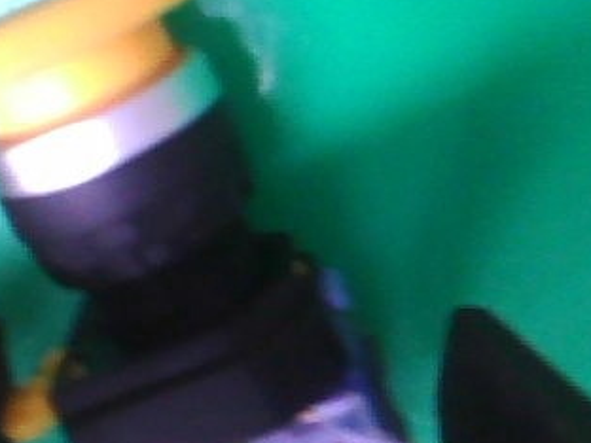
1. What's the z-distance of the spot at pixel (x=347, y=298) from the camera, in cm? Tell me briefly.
About 12.7cm.
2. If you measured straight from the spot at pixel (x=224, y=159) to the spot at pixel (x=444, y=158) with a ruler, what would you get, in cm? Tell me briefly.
Just about 3.7cm.
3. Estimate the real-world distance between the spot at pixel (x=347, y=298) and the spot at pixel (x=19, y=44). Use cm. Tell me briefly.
Roughly 5.6cm in a straight line.
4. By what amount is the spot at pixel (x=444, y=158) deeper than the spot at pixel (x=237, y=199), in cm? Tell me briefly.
By about 2.1cm.
